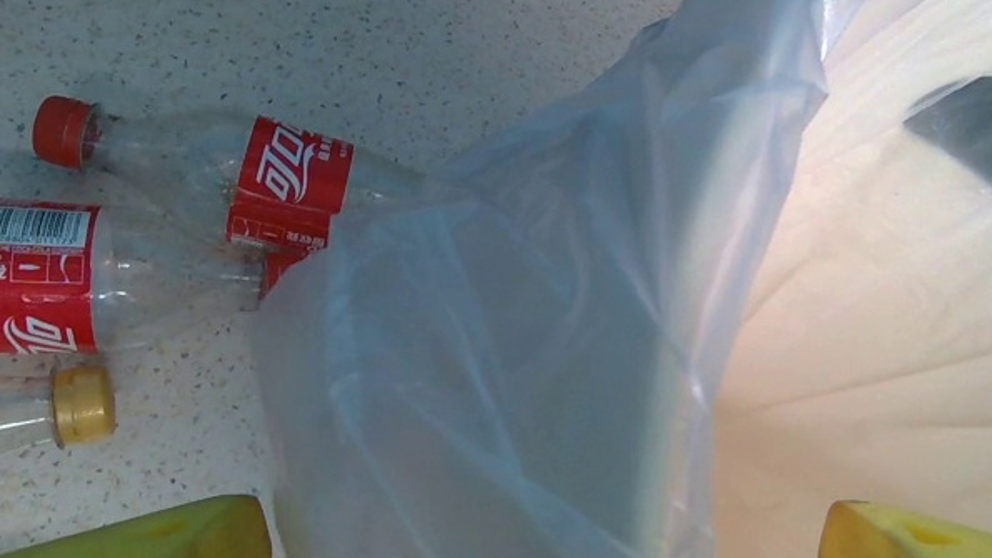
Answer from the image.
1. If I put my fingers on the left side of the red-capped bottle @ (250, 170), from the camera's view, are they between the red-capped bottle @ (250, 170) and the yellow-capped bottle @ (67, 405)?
yes
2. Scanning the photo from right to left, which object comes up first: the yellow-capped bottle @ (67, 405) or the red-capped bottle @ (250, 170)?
the red-capped bottle
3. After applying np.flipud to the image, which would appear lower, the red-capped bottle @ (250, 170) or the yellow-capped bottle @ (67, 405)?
the red-capped bottle
